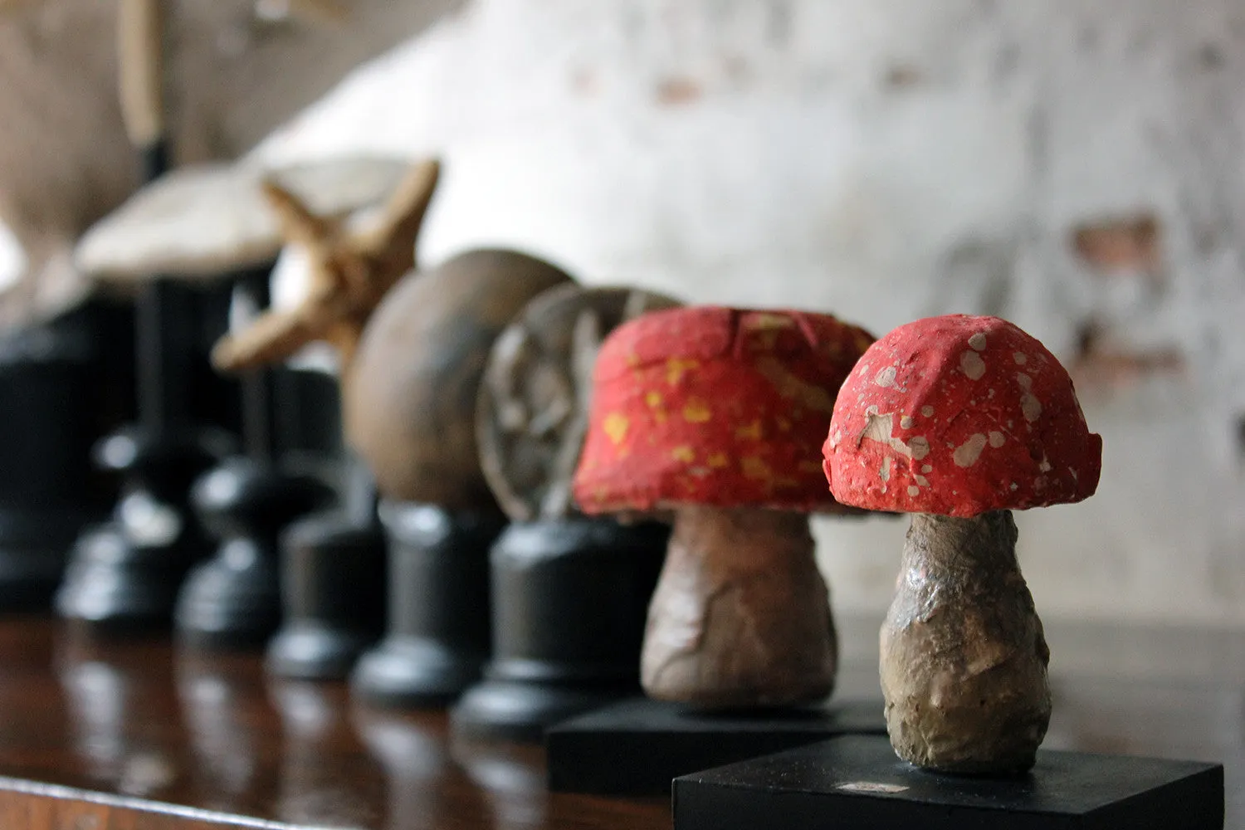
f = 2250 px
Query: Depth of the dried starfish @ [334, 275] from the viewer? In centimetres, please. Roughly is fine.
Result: About 102 centimetres
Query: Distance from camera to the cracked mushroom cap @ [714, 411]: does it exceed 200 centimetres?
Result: No
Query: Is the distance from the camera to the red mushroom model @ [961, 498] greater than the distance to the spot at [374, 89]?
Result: No
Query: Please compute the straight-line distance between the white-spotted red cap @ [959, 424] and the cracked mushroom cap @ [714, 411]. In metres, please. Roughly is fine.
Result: About 0.12 metres
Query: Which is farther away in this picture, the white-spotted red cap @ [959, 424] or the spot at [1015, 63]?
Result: The spot at [1015, 63]
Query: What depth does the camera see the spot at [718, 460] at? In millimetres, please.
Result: About 720 millimetres
